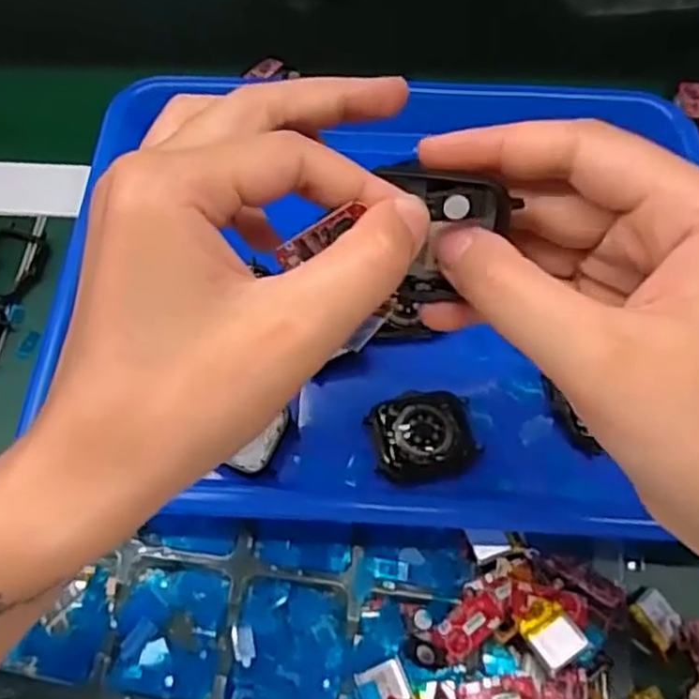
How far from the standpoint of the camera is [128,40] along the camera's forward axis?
5.581 feet

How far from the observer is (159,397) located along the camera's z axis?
162 millimetres

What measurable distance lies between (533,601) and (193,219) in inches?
8.52

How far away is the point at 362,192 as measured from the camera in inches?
7.41

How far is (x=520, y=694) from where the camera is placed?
0.996 feet

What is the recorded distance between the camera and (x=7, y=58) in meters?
1.48

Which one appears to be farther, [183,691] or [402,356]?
[402,356]

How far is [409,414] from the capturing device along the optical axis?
332mm

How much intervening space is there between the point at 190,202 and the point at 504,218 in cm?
8.9

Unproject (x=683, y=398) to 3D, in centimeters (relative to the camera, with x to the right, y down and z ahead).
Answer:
(7.4, 0.9, 17.4)

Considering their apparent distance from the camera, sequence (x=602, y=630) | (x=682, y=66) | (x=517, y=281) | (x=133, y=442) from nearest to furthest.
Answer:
(x=133, y=442)
(x=517, y=281)
(x=602, y=630)
(x=682, y=66)

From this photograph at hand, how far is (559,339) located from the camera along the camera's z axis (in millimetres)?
180

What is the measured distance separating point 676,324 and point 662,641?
0.603 feet

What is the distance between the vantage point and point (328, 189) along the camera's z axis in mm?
185

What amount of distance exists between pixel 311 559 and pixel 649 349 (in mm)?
215

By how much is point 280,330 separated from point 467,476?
0.19 metres

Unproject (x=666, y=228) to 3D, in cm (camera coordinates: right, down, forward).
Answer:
(7.6, -3.0, 18.1)

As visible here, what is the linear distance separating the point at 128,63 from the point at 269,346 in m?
1.76

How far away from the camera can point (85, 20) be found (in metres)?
1.60

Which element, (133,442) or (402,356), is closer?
(133,442)

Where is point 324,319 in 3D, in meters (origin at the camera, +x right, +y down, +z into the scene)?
(-0.006, -0.008, 0.166)

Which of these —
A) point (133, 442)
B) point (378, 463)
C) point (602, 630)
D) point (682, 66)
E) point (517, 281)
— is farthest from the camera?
point (682, 66)

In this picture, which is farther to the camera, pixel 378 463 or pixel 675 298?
pixel 378 463
